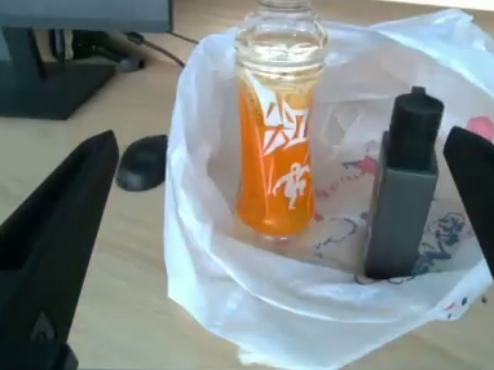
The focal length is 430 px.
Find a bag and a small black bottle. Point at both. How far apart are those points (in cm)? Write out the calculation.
Bag: at (278, 296), depth: about 28.9 cm
Small black bottle: at (408, 168), depth: about 27.6 cm
Difference in the image plane: about 12.1 cm
Depth difference = 28.9 - 27.6 = 1.3 cm
Total distance = sqrt(difference in the image plane^2 + depth difference^2) = sqrt(12.1^2 + 1.3^2) = 12.2 cm
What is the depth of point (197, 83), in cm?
33.3
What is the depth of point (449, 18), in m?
0.365
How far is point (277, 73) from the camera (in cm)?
27.1
